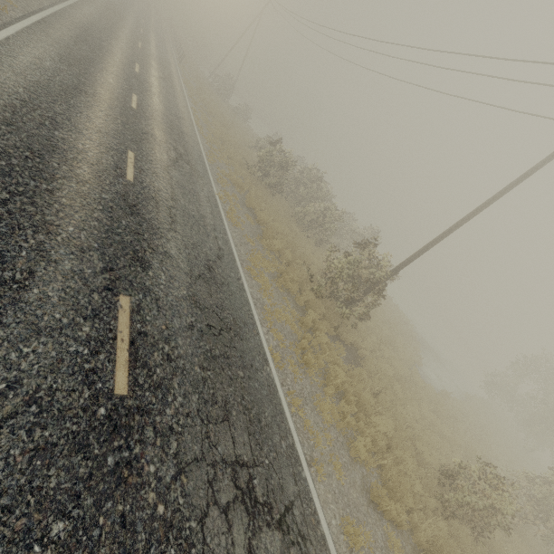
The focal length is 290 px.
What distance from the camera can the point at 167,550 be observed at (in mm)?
3201

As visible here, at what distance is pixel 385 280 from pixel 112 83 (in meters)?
13.6

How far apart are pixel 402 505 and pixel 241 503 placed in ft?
16.8

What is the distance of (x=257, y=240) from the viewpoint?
12.6m

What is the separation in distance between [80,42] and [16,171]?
11.1 meters

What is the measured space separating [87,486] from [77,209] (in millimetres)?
4696

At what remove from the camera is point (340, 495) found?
6114 mm

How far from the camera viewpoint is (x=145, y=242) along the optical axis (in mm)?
6409

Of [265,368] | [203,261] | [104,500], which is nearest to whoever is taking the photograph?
[104,500]

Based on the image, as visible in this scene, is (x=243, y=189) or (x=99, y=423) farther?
(x=243, y=189)

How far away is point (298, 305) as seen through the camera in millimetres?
11131

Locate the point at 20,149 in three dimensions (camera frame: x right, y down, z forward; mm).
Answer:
(-4956, -2461, 5553)

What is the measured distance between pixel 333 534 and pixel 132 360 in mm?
4736

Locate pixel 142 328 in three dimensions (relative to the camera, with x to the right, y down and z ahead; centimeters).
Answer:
(-226, 85, 487)

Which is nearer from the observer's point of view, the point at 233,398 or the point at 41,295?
the point at 41,295

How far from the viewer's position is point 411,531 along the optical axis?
7157 millimetres

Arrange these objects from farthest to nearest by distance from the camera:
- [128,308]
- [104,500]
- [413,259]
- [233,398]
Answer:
[413,259]
[233,398]
[128,308]
[104,500]

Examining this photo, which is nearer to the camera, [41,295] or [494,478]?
[41,295]

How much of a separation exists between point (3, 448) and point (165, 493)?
1.77 m

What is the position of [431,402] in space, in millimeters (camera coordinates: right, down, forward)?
(8088, 6556, 15273)

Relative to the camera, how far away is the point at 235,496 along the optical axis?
13.7ft

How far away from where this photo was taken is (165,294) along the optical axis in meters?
5.79
